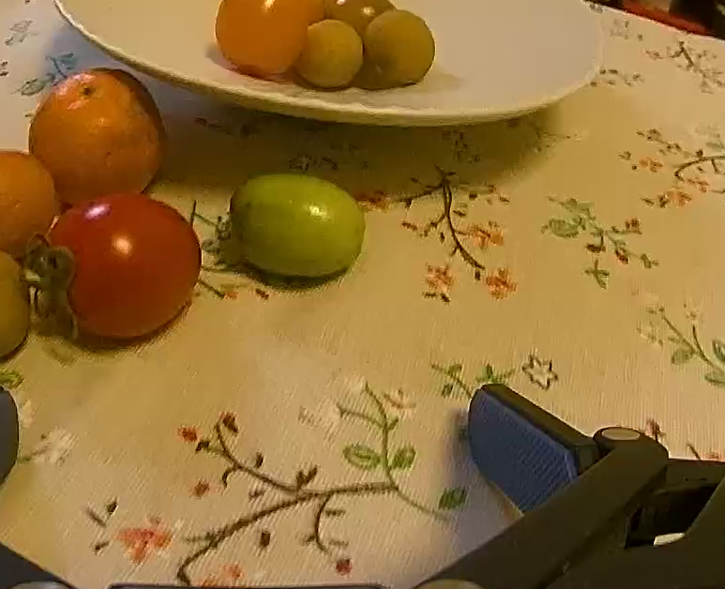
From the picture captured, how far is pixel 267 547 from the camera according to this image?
132mm

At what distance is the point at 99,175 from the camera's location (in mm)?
183

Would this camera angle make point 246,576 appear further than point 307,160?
No

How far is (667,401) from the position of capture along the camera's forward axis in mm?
169

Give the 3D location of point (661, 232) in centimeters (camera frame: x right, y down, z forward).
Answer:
(10.2, -1.9, 22.2)

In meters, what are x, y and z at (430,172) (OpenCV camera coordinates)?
(0.023, -0.039, 0.225)

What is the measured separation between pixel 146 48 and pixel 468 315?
0.139 m

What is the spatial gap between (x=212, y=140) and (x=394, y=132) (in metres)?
0.063

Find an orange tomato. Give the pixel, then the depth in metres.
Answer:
(265, 21), 0.223 metres

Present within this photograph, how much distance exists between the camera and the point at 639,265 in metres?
0.208

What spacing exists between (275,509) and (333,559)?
0.053ft

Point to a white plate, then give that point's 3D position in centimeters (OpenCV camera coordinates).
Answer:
(512, 36), at (6.3, -10.2, 26.5)

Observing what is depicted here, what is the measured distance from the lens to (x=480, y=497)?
14.6 centimetres

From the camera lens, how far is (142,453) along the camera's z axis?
0.470 ft

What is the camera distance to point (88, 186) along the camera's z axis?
0.605 ft

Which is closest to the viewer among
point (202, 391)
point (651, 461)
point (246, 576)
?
point (651, 461)

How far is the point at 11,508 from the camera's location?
0.422 feet

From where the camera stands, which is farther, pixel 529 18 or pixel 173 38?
pixel 529 18

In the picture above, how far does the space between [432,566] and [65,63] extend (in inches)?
9.08
